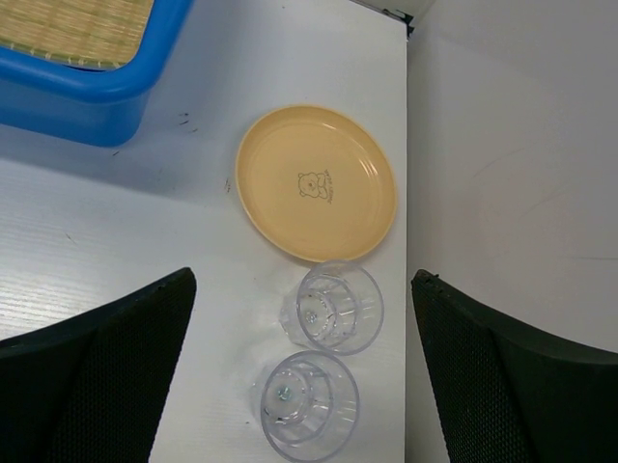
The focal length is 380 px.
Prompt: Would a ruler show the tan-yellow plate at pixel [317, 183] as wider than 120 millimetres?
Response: Yes

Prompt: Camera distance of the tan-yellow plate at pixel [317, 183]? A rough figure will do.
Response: 18 inches

